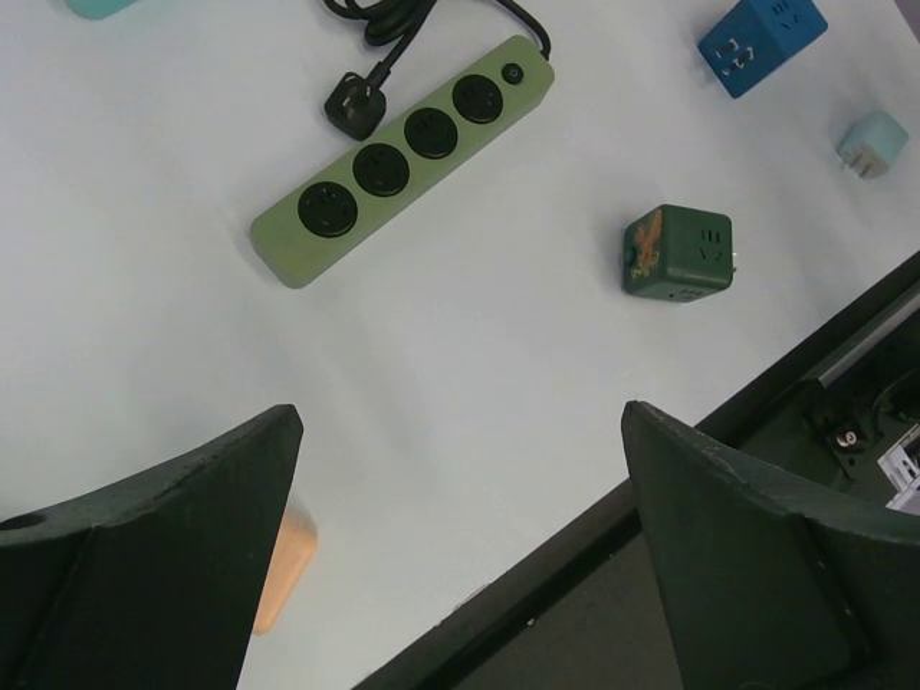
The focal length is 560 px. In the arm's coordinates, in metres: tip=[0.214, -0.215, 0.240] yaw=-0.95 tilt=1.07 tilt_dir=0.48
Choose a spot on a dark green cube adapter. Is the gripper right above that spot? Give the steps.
Dark green cube adapter: at (679, 259)
Spot straight below the gripper: (375, 436)
Gap right in the image ≈ 0.198 m
Gap up in the image ≈ 0.118 m
Image right, in the arm's axes = (cos(yaw), sin(yaw)) = (cos(-0.95), sin(-0.95)) = (0.582, -0.813)
Image up, in the arm's axes = (-sin(yaw), cos(yaw)) = (0.813, 0.582)
Move = gap right × image right + gap up × image up = 0.198 × (0.582, -0.813) + 0.118 × (0.813, 0.582) = (0.211, -0.092) m
Target = tip + move = (0.214, -0.215) + (0.211, -0.092) = (0.425, -0.307) m
Length of the move = √(0.211² + (-0.092)²) = 0.230 m
Lined up (within 0.02 m)? 0.230 ≥ 0.02, so no
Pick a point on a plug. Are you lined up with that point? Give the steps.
Plug: at (355, 107)
Spot straight below the gripper: (375, 436)
Gap right in the image ≈ -0.021 m
Gap up in the image ≈ 0.219 m
Image right, in the arm's axes = (cos(yaw), sin(yaw)) = (cos(-0.95), sin(-0.95)) = (0.582, -0.813)
Image up, in the arm's axes = (-sin(yaw), cos(yaw)) = (0.813, 0.582)
Move = gap right × image right + gap up × image up = -0.021 × (0.582, -0.813) + 0.219 × (0.813, 0.582) = (0.166, 0.145) m
Target = tip + move = (0.214, -0.215) + (0.166, 0.145) = (0.380, -0.070) m
Length of the move = √(0.166² + 0.145²) = 0.220 m
Lined up (within 0.02 m)? 0.220 ≥ 0.02, so no
